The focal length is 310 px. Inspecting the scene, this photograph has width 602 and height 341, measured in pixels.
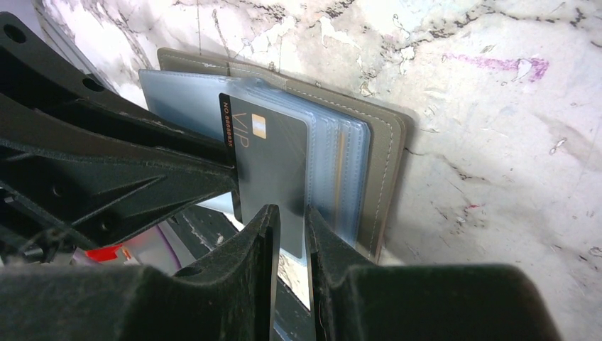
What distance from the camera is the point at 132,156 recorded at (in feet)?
0.45

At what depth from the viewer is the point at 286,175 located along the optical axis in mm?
148

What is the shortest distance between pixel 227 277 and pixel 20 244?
14.0cm

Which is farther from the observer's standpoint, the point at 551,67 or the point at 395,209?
the point at 395,209

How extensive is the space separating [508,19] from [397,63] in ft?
0.11

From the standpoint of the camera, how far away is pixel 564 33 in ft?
0.24

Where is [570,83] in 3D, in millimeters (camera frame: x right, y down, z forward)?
(66, -22, 75)

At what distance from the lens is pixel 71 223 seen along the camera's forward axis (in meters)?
0.14

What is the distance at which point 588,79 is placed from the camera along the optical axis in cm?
7.3

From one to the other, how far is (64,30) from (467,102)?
1.642ft

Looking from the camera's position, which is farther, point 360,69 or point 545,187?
point 360,69

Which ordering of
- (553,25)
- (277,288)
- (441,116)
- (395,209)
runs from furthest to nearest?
1. (277,288)
2. (395,209)
3. (441,116)
4. (553,25)

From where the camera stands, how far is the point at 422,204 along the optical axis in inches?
4.66

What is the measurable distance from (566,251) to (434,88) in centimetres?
6.2

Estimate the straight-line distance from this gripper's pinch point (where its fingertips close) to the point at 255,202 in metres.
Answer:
0.03

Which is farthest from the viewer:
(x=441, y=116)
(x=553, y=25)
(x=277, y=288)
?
(x=277, y=288)

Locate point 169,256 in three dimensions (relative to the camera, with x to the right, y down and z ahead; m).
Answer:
(-0.196, 0.124, 0.449)

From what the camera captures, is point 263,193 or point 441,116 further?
point 263,193

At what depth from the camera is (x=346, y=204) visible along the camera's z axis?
133 mm

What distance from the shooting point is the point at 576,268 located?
89 mm

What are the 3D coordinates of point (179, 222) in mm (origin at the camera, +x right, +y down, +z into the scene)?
(-140, 56, 347)

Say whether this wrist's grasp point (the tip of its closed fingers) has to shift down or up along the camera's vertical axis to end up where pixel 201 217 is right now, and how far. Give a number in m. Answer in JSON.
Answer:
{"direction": "down", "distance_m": 0.025}

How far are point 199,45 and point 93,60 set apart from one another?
256 mm

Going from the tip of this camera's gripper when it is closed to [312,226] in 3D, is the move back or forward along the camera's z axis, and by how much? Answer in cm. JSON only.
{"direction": "back", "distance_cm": 3.7}

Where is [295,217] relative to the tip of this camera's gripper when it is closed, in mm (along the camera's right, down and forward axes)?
(2, 4, 9)

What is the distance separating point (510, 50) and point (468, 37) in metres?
0.01

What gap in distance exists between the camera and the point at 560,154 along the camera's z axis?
0.269ft
